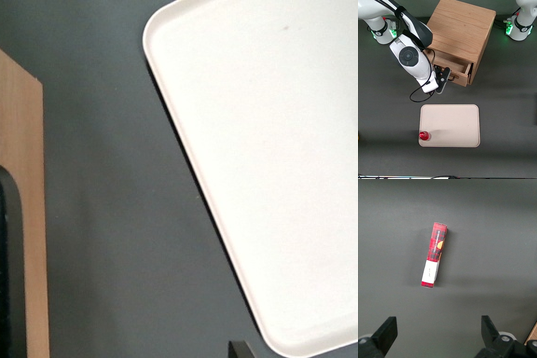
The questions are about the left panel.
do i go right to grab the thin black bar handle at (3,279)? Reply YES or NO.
NO.
